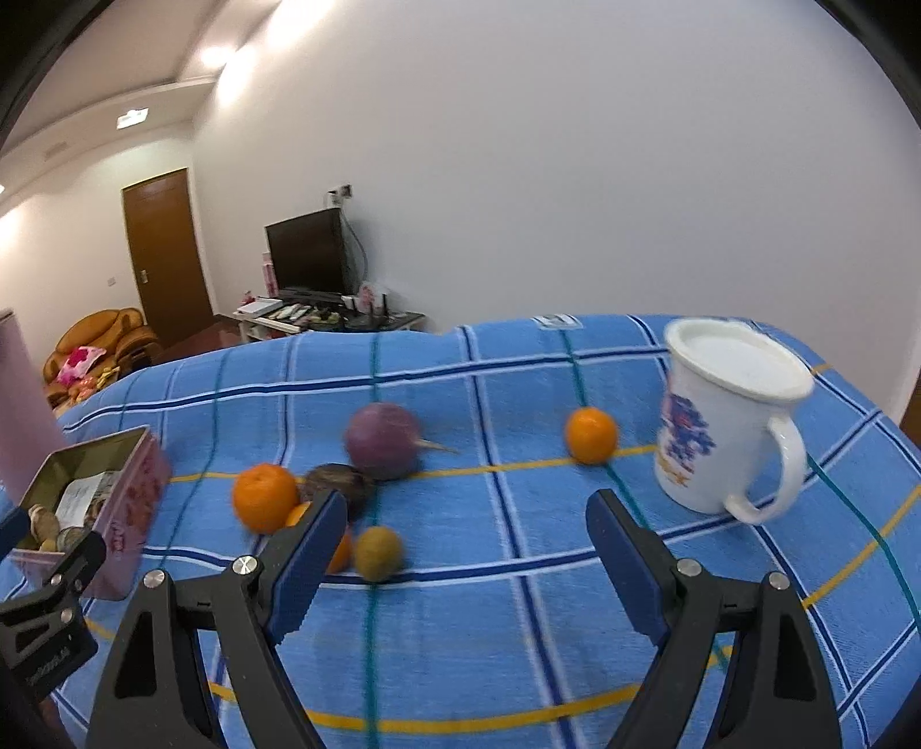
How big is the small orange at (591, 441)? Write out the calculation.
Physical size ≈ 3.8 cm
Edge pixels: (591, 407), (591, 464)
Apparent size = 464 − 407 = 57 px
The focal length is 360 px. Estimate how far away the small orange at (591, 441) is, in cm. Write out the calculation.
Distance from the camera = focal length × physical size / apparent size = 360 × 3.8 / 57 = 24.0 cm
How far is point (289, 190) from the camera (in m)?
1.735
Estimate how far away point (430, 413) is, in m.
0.258
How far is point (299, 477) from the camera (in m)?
0.230
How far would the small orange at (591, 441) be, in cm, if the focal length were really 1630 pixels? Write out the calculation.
Distance from the camera = focal length × physical size / apparent size = 1630 × 3.8 / 57 = 108.7 cm
